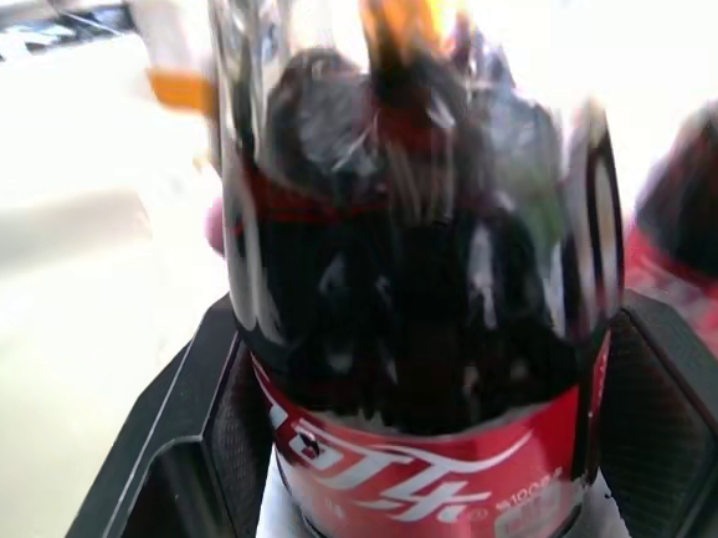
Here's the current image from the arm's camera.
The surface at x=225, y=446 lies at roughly 6 cm from the camera.
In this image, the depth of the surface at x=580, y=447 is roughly 7 cm.
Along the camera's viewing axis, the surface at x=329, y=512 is 7 cm out.
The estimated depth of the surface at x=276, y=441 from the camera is 7 cm.
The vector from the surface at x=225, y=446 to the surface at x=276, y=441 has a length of 1 cm.
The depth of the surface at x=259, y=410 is 7 cm.
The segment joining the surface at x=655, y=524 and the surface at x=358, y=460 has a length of 4 cm.
